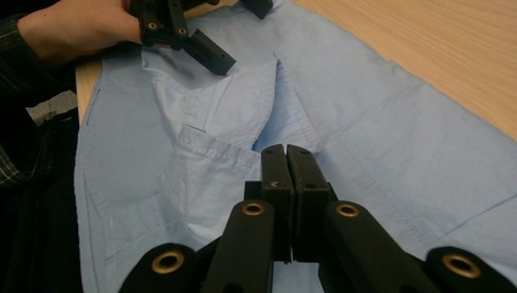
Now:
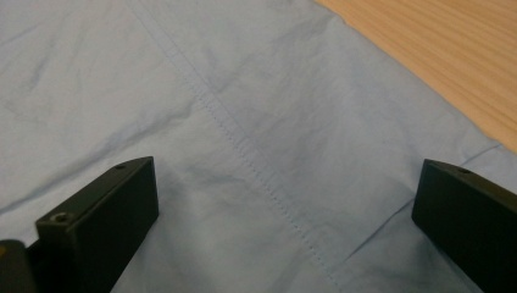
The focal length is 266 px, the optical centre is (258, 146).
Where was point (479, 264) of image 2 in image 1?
on the gripper
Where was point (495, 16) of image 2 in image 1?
out of view
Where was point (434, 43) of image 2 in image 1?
out of view
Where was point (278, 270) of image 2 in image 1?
out of view
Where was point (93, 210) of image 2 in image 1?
on the gripper
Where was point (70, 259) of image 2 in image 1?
on the gripper
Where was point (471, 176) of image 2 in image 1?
on the gripper
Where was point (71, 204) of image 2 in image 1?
on the gripper
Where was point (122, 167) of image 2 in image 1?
on the gripper
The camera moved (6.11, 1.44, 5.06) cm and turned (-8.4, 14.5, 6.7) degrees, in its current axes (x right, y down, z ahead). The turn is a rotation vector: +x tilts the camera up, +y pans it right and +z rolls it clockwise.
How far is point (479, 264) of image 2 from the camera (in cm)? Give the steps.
Same point in image 1: it moves with the camera, so can't triangulate
Depth: about 6.1 cm
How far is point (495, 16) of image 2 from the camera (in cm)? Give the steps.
Same point in image 1: out of view, so can't triangulate
Depth: about 14.3 cm
